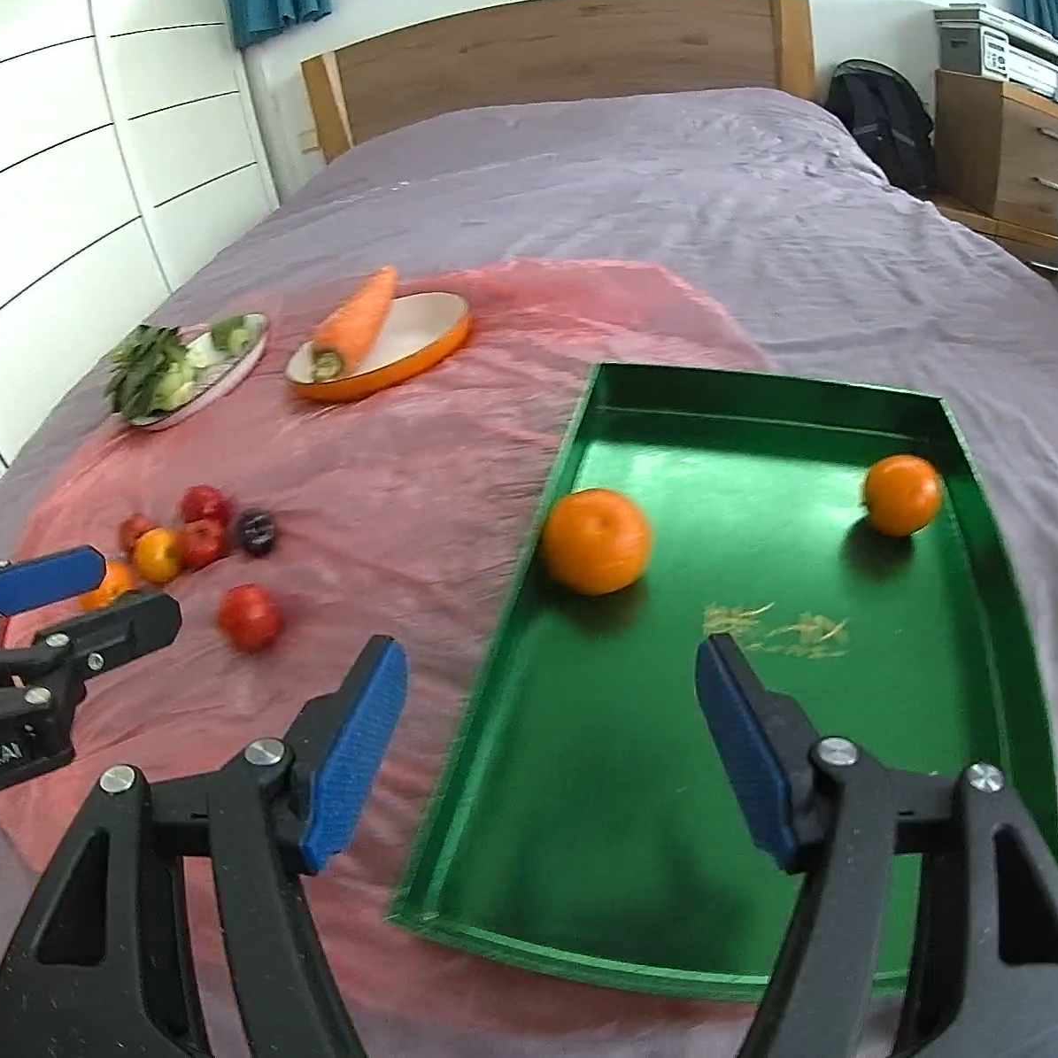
**From the camera's perspective, is 'to the right of the separate red apple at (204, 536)' a wrong description of where the orange at (593, 532) is?**
no

**If the arm must approach the orange at (593, 532) from the side without crossing over the separate red apple in the image, should it come from the left or right?**
right

